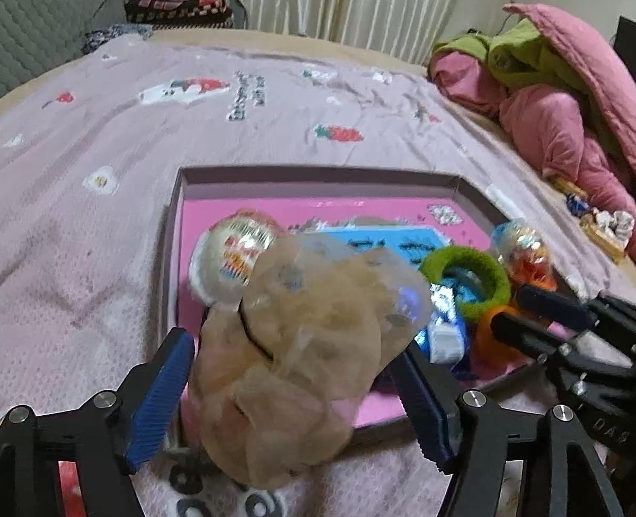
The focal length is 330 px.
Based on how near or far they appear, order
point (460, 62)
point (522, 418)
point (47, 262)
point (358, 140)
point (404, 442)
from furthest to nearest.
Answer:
point (460, 62), point (358, 140), point (47, 262), point (404, 442), point (522, 418)

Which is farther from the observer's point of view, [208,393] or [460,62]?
[460,62]

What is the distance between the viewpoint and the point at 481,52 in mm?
800

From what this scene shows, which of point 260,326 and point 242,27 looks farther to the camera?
point 242,27

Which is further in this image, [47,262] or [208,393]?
[47,262]

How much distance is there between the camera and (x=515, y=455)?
64 millimetres

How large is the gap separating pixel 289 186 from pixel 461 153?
355mm

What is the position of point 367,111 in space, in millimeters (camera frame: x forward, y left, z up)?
(554, -95, 269)

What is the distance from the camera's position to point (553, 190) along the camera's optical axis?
1.734 ft

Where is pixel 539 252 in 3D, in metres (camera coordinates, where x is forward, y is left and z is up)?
(0.219, -0.178, 0.003)

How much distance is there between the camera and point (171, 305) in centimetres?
16.9

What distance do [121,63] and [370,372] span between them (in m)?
0.776

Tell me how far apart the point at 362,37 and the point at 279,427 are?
2980mm

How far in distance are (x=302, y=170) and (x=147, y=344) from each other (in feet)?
0.663

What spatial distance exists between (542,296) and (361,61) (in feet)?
3.592

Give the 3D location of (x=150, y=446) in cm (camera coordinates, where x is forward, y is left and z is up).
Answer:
(6.8, 4.3, -5.1)

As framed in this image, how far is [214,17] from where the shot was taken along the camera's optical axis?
4.553 feet

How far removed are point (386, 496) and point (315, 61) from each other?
2.947 ft

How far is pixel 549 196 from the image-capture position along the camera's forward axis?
0.454m

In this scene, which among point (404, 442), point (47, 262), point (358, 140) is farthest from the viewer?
point (358, 140)

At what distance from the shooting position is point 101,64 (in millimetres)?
513

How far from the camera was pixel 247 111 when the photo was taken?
0.436 metres

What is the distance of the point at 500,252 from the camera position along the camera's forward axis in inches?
9.51
